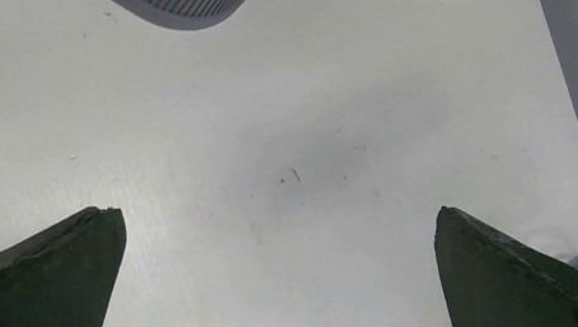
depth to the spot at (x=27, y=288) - 0.096 m
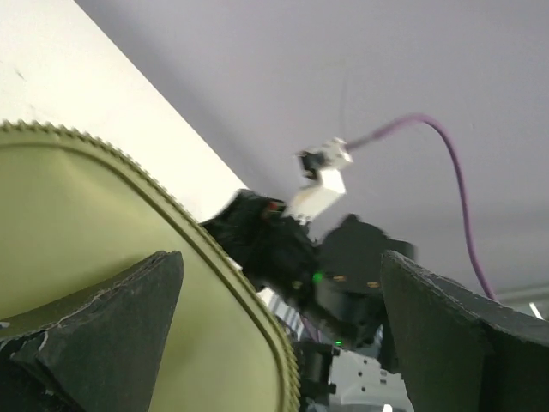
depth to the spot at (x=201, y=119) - 0.713 m
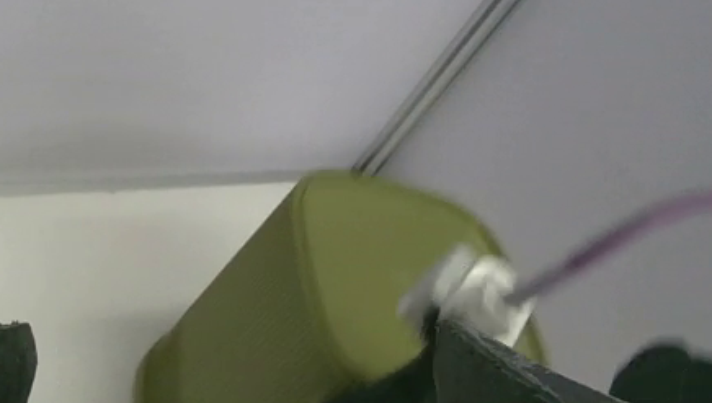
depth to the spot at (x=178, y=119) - 0.843 m
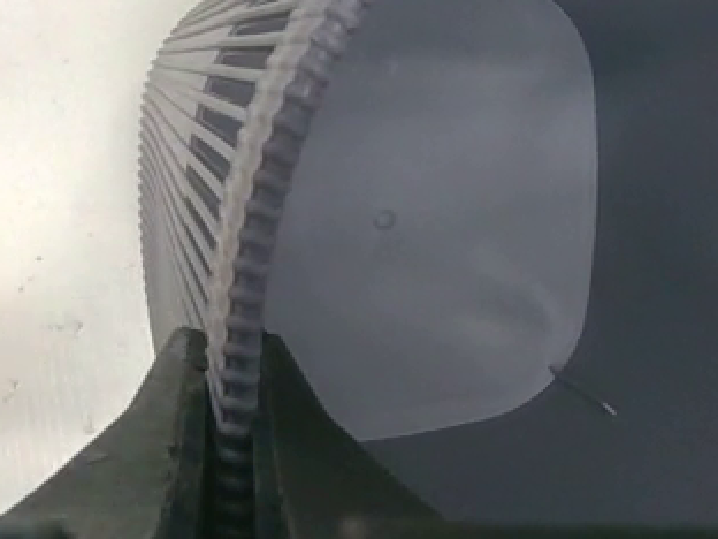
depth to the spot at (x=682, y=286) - 0.271 m
